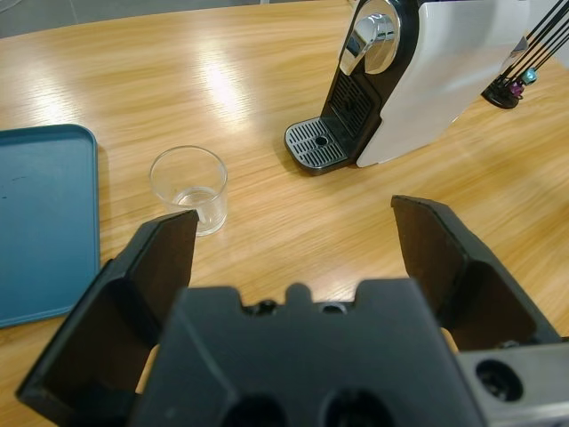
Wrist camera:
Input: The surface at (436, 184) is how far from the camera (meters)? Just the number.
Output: 0.432
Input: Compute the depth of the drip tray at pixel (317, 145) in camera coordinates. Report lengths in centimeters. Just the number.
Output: 38.1
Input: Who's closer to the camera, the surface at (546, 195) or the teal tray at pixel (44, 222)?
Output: teal tray at pixel (44, 222)
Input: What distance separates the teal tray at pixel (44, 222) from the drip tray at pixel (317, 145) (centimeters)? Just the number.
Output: 34.3
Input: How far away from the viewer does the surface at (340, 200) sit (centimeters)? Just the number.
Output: 38.1
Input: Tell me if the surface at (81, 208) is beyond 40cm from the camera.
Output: nope
